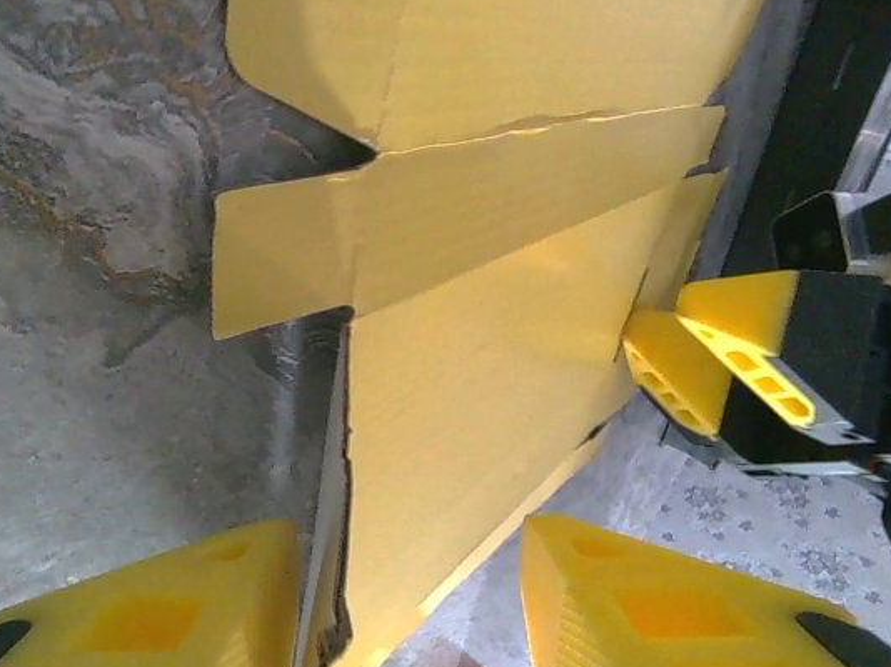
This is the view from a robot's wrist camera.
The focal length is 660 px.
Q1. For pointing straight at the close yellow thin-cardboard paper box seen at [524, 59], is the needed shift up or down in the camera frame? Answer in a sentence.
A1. Shift up.

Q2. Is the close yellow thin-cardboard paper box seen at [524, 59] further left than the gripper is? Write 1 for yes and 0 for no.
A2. 0

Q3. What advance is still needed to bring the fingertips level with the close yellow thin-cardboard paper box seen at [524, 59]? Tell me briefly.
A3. Looks like 8.3 centimeters.

